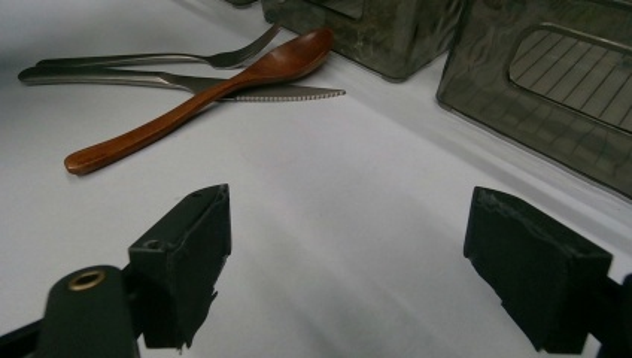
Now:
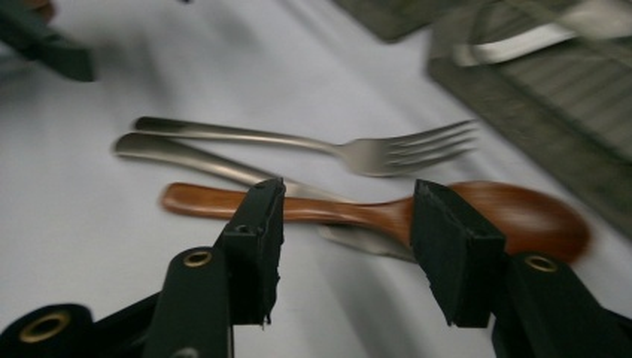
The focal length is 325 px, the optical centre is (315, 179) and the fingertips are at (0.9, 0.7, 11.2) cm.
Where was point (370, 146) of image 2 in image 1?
[228, 56]
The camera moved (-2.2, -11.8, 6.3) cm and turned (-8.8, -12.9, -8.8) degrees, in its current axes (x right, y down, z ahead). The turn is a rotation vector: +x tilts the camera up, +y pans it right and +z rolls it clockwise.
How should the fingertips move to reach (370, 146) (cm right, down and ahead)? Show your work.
Match in image 1: (228, 56)
Lens distortion: small
Corrected for the turn = (228, 56) rotated by (8.8, 12.9, 8.8) degrees = (324, -8)
Shift in y = -8 - 146 = -154 px
Pixels from centre = -8 - 179 = -187 px
Depth = (focal length * move down - pixels from centre * move ahead) / shift = (325 * (-11.8) - (-187) * 6.3) / (-154) = (-3835 - (-1178.1)) / (-154) = -2656.9 / (-154) = 17.3 cm
Right of the camera = (x - centre x) * depth / focal length = (370 - 315) * 17.3 / 325 = 2.9 cm
Down from the camera = (y - centre y) * depth / focal length = (146 - 179) * 17.3 / 325 = -1.8 cm
From the fingertips = (right, down, depth) - fingertips = (2.9, -1.8, 17.3) - (0.9, 0.7, 11.2) = (2.0, -2.5, 6.1) cm
Between the fingers? no
